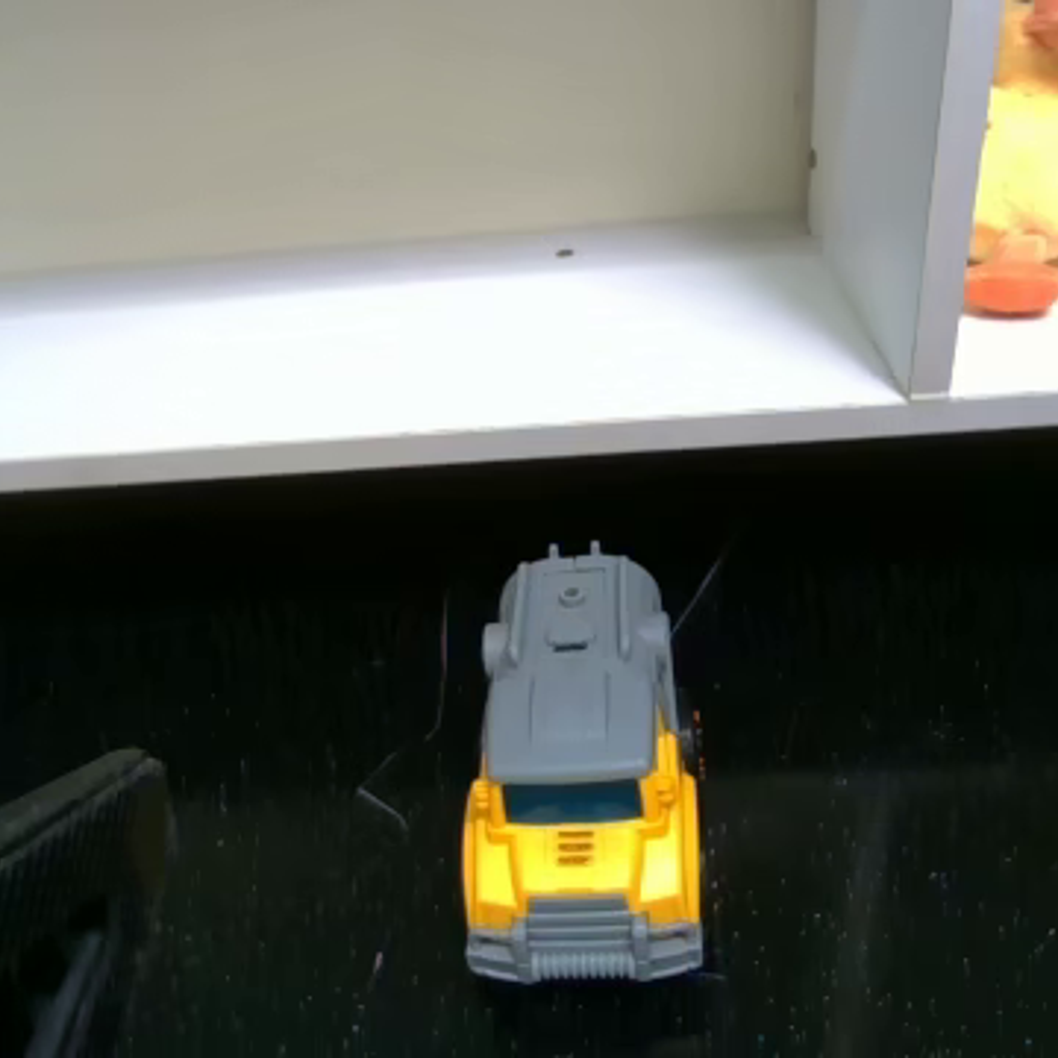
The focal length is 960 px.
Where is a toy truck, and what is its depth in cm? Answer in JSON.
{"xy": [583, 792], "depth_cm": 21.7}
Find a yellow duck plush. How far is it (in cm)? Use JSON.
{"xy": [1053, 145], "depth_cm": 32.9}
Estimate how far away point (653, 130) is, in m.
0.434
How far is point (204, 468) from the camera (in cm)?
30.5
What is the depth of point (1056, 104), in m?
0.329
